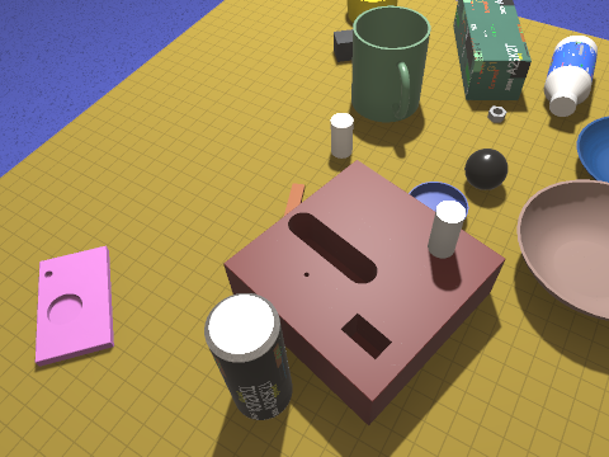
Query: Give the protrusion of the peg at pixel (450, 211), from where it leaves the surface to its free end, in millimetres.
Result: 53 mm
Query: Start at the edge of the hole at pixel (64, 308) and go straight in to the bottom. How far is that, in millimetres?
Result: 6 mm
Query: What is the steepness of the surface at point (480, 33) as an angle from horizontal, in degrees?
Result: 0 deg
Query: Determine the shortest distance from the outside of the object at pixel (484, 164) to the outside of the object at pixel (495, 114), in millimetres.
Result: 86 mm
